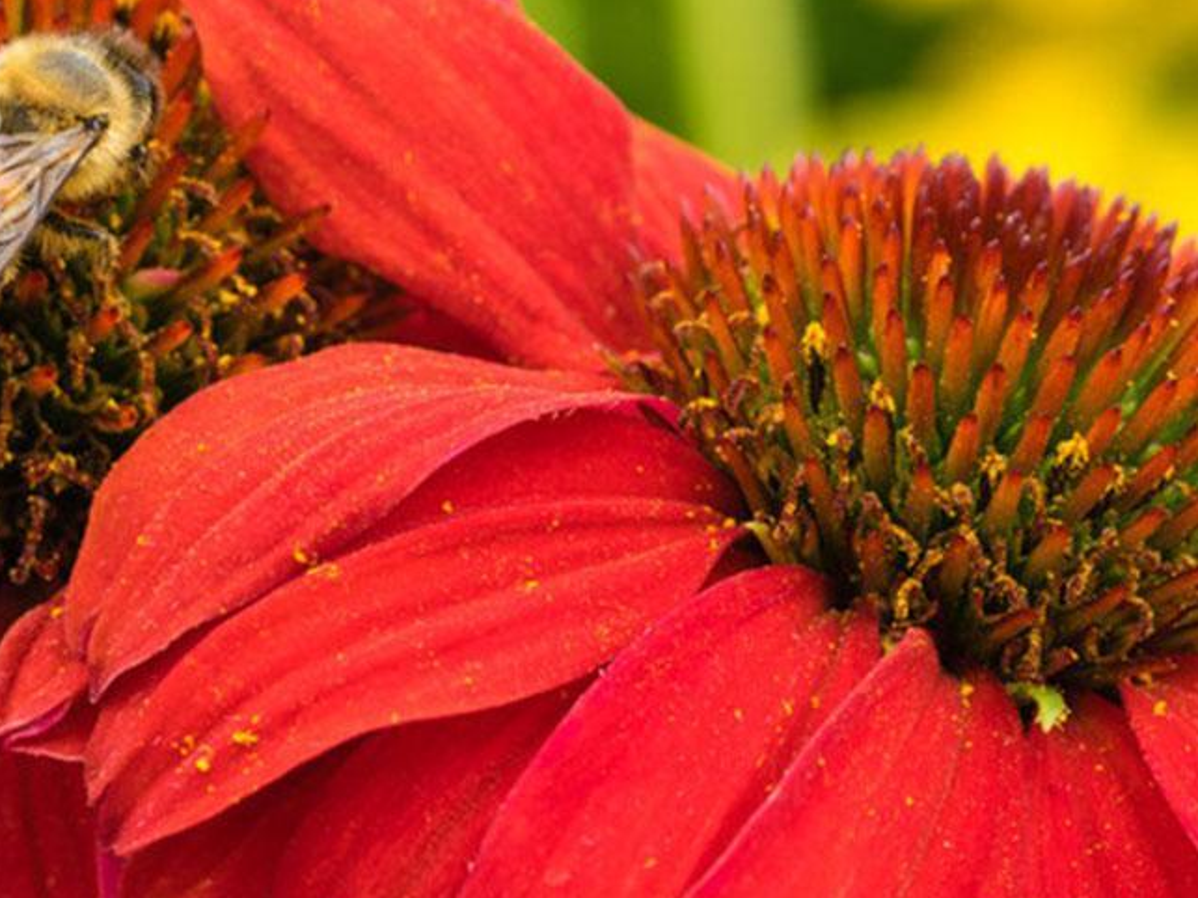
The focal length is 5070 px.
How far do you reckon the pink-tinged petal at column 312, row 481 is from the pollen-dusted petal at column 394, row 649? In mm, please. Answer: Around 5 mm.
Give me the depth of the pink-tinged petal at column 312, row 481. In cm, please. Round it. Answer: Around 14 cm.
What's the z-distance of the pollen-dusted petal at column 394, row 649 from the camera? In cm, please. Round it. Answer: Around 14 cm.
